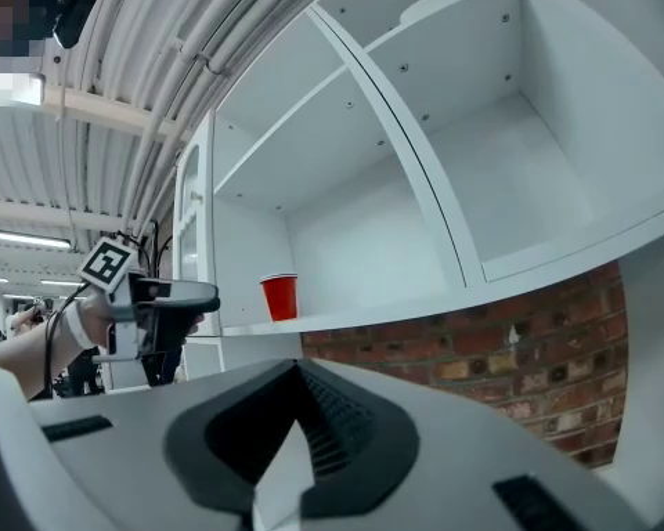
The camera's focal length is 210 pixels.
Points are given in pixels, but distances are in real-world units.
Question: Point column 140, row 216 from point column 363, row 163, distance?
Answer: About 98.5 inches.

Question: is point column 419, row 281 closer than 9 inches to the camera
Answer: Nope.

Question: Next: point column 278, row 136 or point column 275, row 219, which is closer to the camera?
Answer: Point column 278, row 136.

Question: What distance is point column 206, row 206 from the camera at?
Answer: About 16.2 inches.

